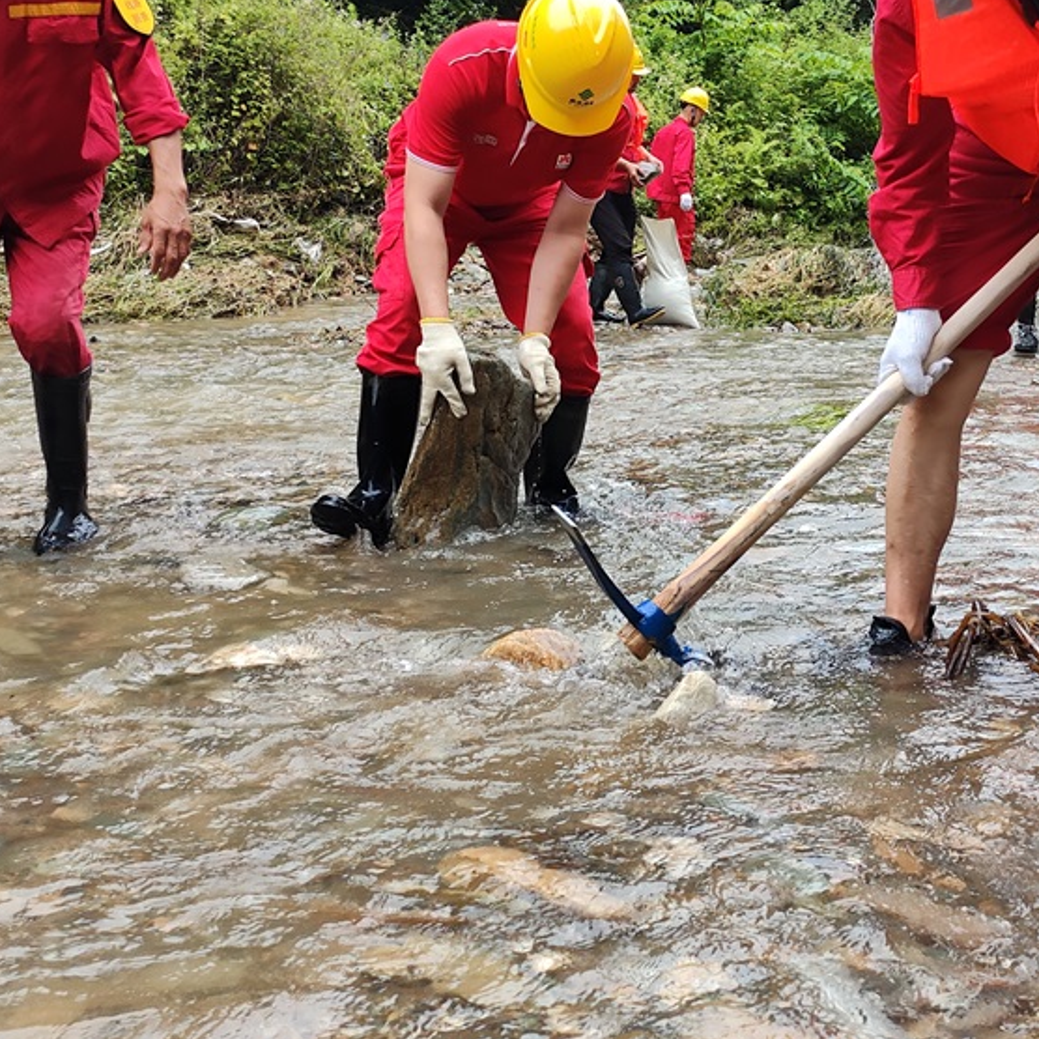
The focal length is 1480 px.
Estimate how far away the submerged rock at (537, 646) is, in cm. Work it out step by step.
Edge pixels: (483, 650), (581, 654)
Physical size ≈ 19.1 cm
Apparent size = √((581 - 483)² + (654 - 650)²) = 98 px
Depth = focal length · physical size / apparent size = 1480 · 19.1 / 98 = 288.4 cm
